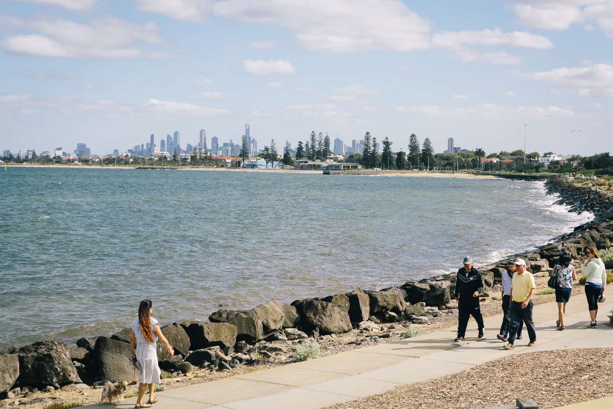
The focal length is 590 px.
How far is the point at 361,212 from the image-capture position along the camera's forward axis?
2259 inches

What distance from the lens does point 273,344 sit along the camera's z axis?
14031 mm

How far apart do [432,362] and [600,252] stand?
1605 cm

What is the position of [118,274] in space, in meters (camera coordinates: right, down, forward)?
(-7.69, 2.87, 24.28)

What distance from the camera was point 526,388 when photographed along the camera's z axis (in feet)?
27.2

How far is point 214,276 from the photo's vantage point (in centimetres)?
2389

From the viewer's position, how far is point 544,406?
24.6 feet

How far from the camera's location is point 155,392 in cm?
948

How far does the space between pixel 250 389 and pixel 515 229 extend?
37.5m

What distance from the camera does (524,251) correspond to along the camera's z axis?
1243 inches

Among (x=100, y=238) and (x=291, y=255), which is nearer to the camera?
(x=291, y=255)

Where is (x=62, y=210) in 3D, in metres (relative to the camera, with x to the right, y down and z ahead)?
(-23.25, 0.60, 56.47)

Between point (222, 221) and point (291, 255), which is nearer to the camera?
point (291, 255)

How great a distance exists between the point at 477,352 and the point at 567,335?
2.26 meters

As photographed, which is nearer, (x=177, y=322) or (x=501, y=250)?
(x=177, y=322)

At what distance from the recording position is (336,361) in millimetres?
10984

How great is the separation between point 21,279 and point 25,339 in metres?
8.77

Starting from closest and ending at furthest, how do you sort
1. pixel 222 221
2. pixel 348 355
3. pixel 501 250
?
pixel 348 355 < pixel 501 250 < pixel 222 221

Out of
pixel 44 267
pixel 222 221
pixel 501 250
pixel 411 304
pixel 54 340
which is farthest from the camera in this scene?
pixel 222 221

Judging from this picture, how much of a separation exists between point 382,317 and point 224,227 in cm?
2744

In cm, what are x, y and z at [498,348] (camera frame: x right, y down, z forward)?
(369, 275, 1137)

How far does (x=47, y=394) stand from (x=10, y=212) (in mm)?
48547

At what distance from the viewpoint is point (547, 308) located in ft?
49.3
